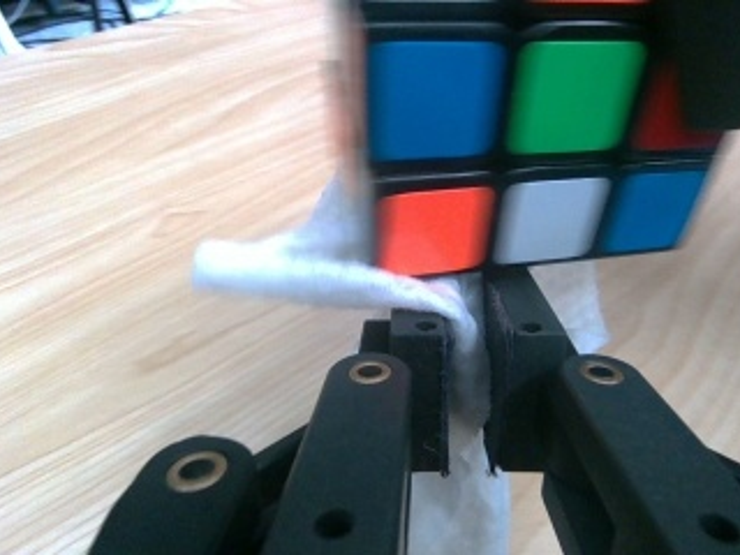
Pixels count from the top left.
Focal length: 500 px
Which sits in front relative to the camera, the spot at x=489, y=167 or the spot at x=227, y=174?
Answer:
spot at x=489, y=167
Measured from the camera, is the spot at x=576, y=54 farther than the spot at x=301, y=334? (Y/N)
Answer:
N
Checking: how far is the spot at x=576, y=54 from the spot at x=558, y=211 in meters? Digits only.
Answer:
0.023
At what distance from the camera does the spot at x=558, y=211 appear in meters? Digits only.
Answer:
0.074
